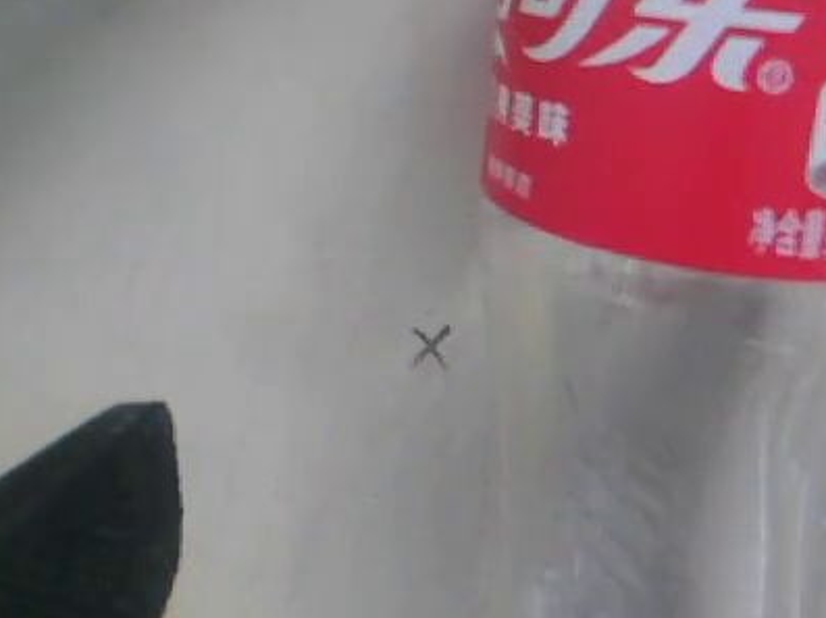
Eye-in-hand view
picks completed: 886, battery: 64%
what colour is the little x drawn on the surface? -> the little x is dark grey or black.
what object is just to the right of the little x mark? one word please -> bottle
how far r the fingers from the small pen-marked cross @ (431, 348)
(in inches) Tell me briefly. -> About 2.5 inches.
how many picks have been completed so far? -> 886 picks
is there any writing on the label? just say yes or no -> yes
